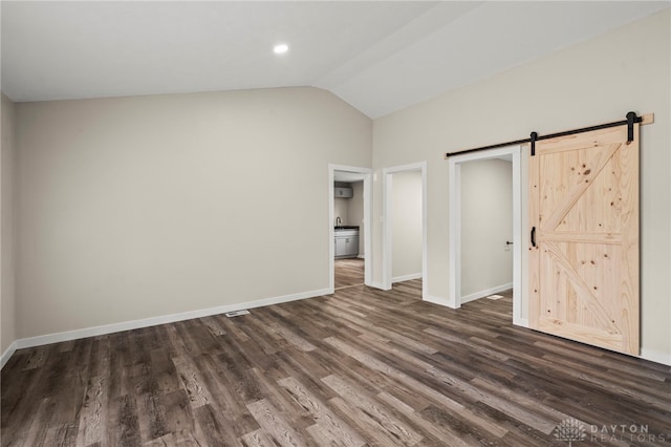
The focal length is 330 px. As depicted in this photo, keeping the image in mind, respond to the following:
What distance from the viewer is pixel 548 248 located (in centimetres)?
362

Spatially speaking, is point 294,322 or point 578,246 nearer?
point 578,246

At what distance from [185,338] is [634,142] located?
16.0 ft

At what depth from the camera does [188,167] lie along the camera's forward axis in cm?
430

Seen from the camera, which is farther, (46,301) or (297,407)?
(46,301)

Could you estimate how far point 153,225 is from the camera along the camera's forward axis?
4090 mm

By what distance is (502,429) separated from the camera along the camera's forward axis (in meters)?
2.02

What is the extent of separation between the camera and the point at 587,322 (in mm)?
3336

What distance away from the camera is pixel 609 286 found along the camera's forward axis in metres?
3.18

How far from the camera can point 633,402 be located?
2.30 metres

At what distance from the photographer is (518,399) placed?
235 centimetres

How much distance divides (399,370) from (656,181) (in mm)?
2810

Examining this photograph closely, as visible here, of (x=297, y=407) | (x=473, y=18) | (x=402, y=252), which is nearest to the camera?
(x=297, y=407)

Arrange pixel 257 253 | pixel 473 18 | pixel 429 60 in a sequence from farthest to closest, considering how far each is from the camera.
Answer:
pixel 257 253, pixel 429 60, pixel 473 18

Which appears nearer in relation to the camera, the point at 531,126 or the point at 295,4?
the point at 295,4

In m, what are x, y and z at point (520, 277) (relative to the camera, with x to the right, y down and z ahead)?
(2.19, 0.64, 3.90)

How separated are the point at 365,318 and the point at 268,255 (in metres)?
1.73

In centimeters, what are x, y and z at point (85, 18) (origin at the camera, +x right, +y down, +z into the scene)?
(-165, -135, 217)

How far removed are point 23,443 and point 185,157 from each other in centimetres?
318

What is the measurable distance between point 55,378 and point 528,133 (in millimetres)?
5253

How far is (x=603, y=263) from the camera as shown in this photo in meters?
3.22

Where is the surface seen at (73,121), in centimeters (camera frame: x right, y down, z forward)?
(-291, -114, 366)

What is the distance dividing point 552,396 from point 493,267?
3.22m
